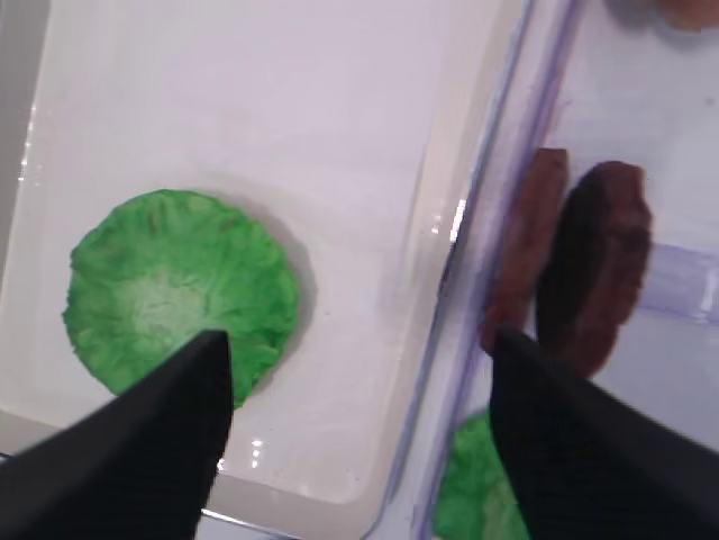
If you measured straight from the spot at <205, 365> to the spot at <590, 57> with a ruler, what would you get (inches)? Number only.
9.7
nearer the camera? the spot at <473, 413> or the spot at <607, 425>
spot at <607, 425>
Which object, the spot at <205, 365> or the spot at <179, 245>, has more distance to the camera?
spot at <179, 245>
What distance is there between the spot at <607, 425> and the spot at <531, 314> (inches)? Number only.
5.2
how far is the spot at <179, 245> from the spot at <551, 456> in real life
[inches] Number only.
9.1
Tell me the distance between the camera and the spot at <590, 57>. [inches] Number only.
10.6
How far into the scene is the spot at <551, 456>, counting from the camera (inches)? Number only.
3.6
